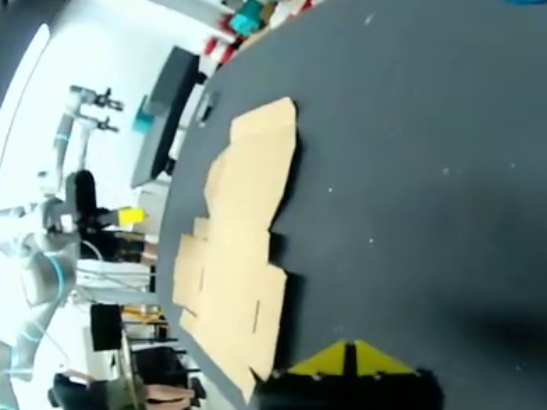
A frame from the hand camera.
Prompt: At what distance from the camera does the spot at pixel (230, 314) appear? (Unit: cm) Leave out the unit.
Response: 39.5

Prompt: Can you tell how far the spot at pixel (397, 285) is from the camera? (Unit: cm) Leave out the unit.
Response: 19.9

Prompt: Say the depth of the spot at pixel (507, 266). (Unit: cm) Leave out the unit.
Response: 13.4

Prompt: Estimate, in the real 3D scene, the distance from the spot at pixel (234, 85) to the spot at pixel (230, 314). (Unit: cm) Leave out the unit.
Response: 48.6

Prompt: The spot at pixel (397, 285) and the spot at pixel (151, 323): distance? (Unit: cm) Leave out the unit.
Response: 267.2

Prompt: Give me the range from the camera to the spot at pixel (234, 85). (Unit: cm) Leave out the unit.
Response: 62.8

